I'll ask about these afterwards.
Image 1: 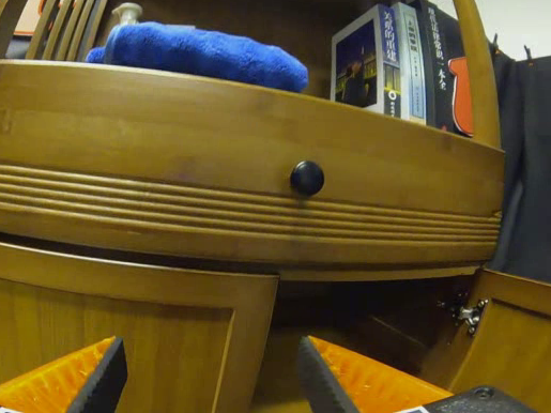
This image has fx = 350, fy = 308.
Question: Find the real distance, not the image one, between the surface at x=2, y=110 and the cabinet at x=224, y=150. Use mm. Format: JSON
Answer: {"estimate_mm": 144}

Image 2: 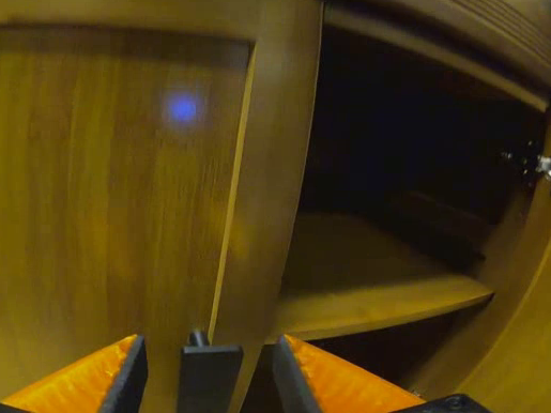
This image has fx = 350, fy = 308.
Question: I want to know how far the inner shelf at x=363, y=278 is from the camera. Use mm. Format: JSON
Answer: {"estimate_mm": 280}

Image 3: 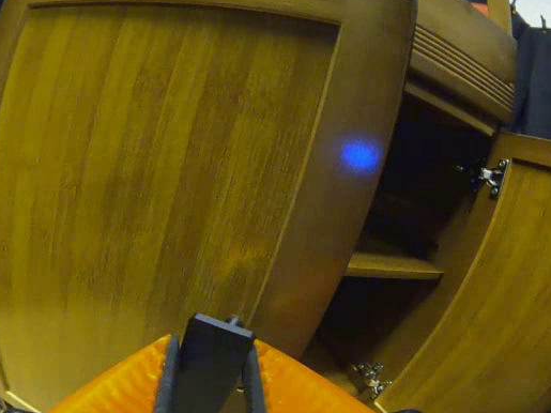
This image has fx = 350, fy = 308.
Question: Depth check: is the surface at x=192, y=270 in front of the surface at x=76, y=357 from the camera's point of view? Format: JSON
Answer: {"estimate": true}

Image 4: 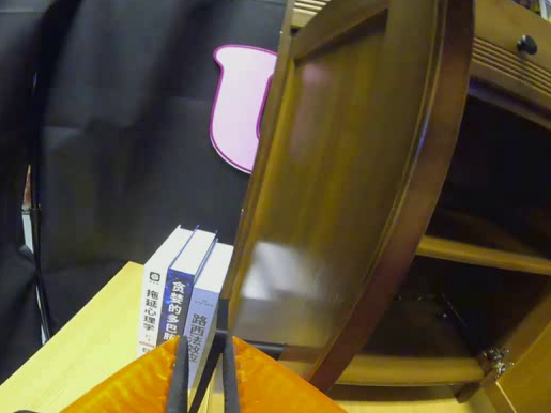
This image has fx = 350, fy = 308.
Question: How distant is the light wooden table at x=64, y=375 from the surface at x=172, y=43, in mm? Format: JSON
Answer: {"estimate_mm": 571}

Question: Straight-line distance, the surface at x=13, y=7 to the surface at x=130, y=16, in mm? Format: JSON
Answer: {"estimate_mm": 188}

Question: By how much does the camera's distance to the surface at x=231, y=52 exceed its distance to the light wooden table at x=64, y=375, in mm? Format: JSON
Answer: {"estimate_mm": 185}

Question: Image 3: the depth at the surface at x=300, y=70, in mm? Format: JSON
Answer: {"estimate_mm": 122}

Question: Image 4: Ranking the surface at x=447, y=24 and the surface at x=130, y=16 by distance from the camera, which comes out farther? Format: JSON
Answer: {"estimate": "surface at x=130, y=16"}

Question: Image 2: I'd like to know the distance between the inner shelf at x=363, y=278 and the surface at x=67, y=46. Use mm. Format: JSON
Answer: {"estimate_mm": 274}

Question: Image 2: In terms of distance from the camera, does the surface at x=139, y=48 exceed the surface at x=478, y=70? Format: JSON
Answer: {"estimate": false}

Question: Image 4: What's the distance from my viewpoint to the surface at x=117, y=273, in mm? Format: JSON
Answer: {"estimate_mm": 544}

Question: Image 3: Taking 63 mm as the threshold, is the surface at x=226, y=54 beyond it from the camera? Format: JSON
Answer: {"estimate": true}

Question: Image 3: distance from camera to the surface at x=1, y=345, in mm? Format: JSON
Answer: {"estimate_mm": 202}

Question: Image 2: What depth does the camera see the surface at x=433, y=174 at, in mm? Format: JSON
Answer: {"estimate_mm": 354}

